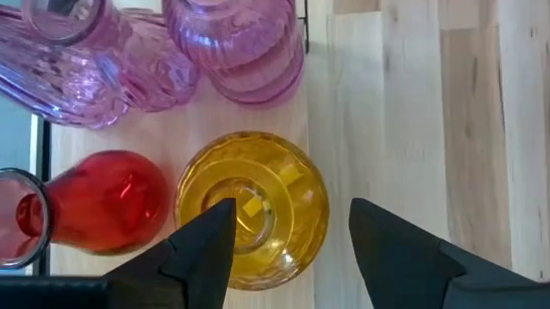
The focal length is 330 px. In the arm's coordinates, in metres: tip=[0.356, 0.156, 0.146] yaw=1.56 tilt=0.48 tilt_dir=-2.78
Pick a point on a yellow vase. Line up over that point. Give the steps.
Yellow vase: at (251, 168)
Spot straight below the gripper: (303, 209)
Error right in the picture ≈ -0.020 m
Error up in the picture ≈ 0.016 m
Picture right, in the arm's axes = (cos(yaw), sin(yaw)) = (cos(1.56), sin(1.56)) = (0.011, 1.000)
Picture up, in the arm's axes = (-sin(yaw), cos(yaw)) = (-1.000, 0.011)
Move = error right × picture right + error up × picture up = -0.020 × (0.011, 1.000) + 0.016 × (-1.000, 0.011) = (-0.016, -0.020) m
New position = tip + move = (0.356, 0.156) + (-0.016, -0.020) = (0.340, 0.136) m
Distance to move = √((-0.016)² + (-0.020)²) = 0.026 m
Lined up already (within 0.02 m)? 0.026 ≥ 0.02, so no
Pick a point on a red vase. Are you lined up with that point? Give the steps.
Red vase: at (95, 212)
Spot straight below the gripper: (303, 209)
Error right in the picture ≈ -0.112 m
Error up in the picture ≈ -0.005 m
Picture right, in the arm's axes = (cos(yaw), sin(yaw)) = (cos(1.56), sin(1.56)) = (0.011, 1.000)
Picture up, in the arm's axes = (-sin(yaw), cos(yaw)) = (-1.000, 0.011)
Move = error right × picture right + error up × picture up = -0.112 × (0.011, 1.000) + (-0.005) × (-1.000, 0.011) = (0.004, -0.112) m
New position = tip + move = (0.356, 0.156) + (0.004, -0.112) = (0.360, 0.044) m
Distance to move = √(0.004² + (-0.112)²) = 0.112 m
Lined up (within 0.02 m)? 0.112 ≥ 0.02, so no
